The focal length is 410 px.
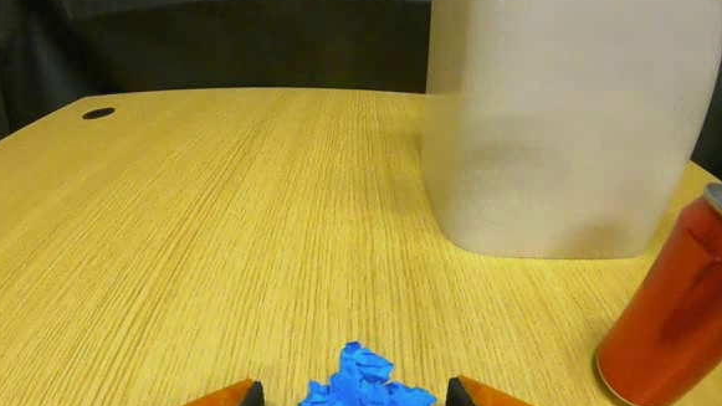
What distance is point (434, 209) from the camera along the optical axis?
27.4 centimetres

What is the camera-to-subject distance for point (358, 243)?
0.24 meters

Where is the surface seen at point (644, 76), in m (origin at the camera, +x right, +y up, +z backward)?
(0.155, 0.083, -0.167)

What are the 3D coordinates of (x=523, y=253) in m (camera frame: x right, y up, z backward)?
(0.105, -0.036, -0.239)

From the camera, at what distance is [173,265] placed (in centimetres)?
20.9

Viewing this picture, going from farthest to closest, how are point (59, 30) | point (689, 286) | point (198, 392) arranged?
point (59, 30) → point (198, 392) → point (689, 286)

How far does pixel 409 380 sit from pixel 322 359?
0.04m

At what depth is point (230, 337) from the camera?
0.17m

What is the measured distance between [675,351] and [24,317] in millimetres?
318

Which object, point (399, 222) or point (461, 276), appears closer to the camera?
point (461, 276)

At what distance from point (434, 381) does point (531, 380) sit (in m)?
0.05

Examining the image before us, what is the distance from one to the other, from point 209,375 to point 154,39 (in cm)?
61.9

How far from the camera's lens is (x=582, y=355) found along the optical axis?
16.7 centimetres

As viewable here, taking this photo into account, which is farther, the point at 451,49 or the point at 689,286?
the point at 451,49

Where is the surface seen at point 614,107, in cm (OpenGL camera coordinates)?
(13.9, 6.2, -18.1)

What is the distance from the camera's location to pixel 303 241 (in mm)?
242

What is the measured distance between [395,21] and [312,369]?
1.871 ft

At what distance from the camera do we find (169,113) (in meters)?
0.47

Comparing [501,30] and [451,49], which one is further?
[451,49]

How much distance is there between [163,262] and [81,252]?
0.210 feet

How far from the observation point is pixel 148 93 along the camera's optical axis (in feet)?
1.88

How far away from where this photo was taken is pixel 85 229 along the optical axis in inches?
9.04

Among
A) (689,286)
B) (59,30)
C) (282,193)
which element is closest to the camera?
(689,286)
